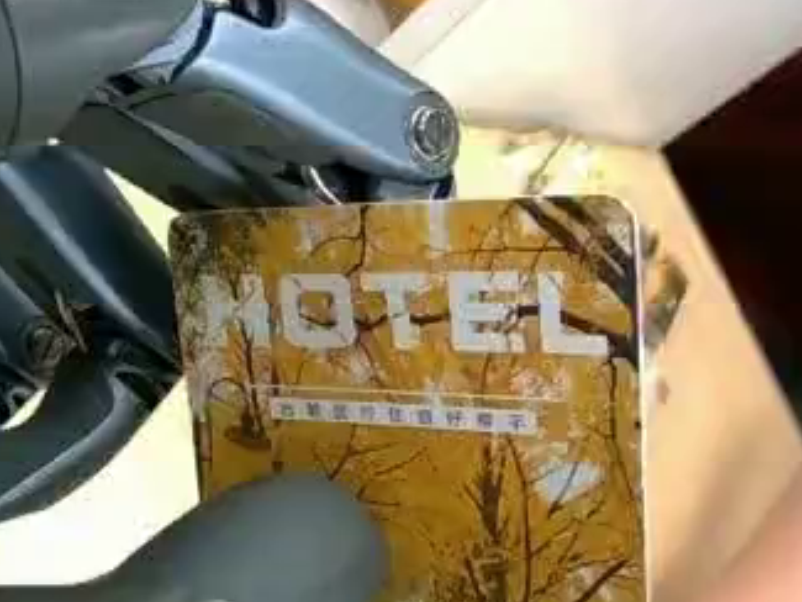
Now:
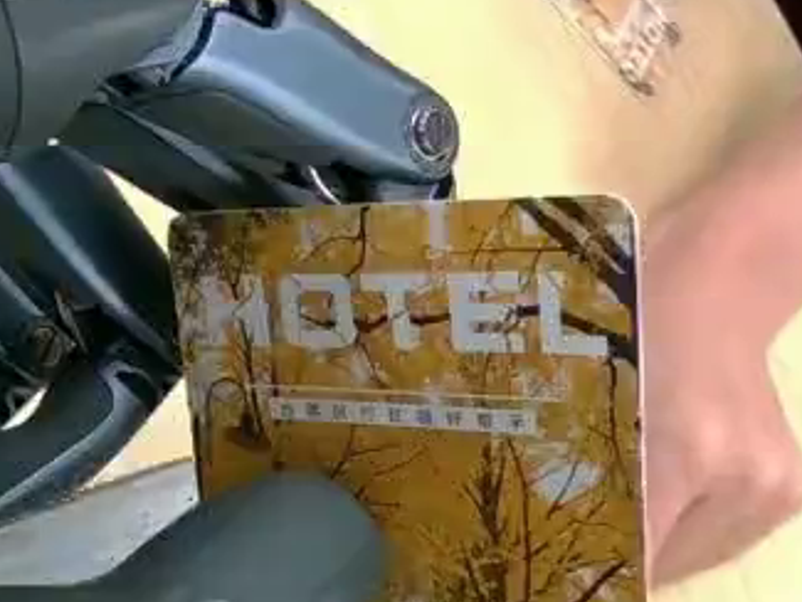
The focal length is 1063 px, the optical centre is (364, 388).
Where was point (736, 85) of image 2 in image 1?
[722, 436]
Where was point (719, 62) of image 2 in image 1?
[706, 415]
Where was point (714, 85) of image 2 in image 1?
[702, 439]
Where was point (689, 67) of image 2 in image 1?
[679, 425]
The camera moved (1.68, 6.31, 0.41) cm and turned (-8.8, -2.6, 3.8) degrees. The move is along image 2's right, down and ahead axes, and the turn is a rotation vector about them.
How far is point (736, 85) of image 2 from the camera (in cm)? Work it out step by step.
In image 1: (722, 436)
Lens distortion: small
Corrected for the turn = (722, 436) rotated by (8.8, 2.6, -3.8) degrees = (776, 246)
Parallax in y = 246 - 85 = 161 px
Pixels from centre = 246 - 388 = -142 px
Depth = (focal length * move down - pixels from centre * move ahead) / parallax = (1063 * 6.31 - (-142) * 0.41) / 161 = (6707.53 - (-58.22)) / 161 = 6765.75 / 161 = 42.0 cm
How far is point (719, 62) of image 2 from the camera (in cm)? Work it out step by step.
In image 1: (706, 415)
Lens distortion: small
Corrected for the turn = (706, 415) rotated by (8.8, 2.6, -3.8) degrees = (759, 225)
Parallax in y = 225 - 62 = 163 px
Pixels from centre = 225 - 388 = -163 px
Depth = (focal length * move down - pixels from centre * move ahead) / parallax = (1063 * 6.31 - (-163) * 0.41) / 163 = (6707.53 - (-66.83)) / 163 = 6774.36 / 163 = 41.6 cm
